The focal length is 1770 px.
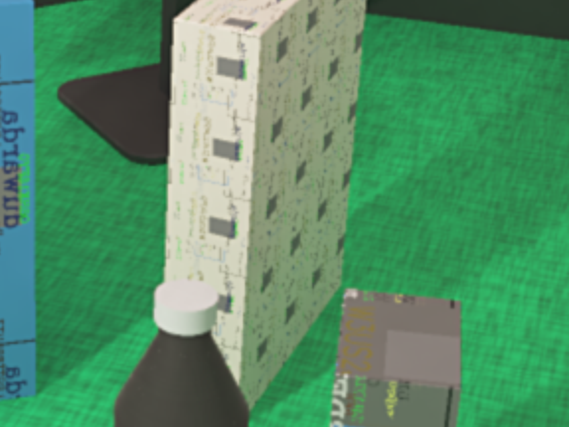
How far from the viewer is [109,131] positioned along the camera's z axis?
1468 mm

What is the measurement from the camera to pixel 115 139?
1455 mm

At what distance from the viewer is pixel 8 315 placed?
3.607 feet

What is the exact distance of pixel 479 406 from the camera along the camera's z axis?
3.813ft

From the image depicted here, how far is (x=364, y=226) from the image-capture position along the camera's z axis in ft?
4.492

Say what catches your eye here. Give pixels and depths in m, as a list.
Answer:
- box (267, 139): 1.047 m
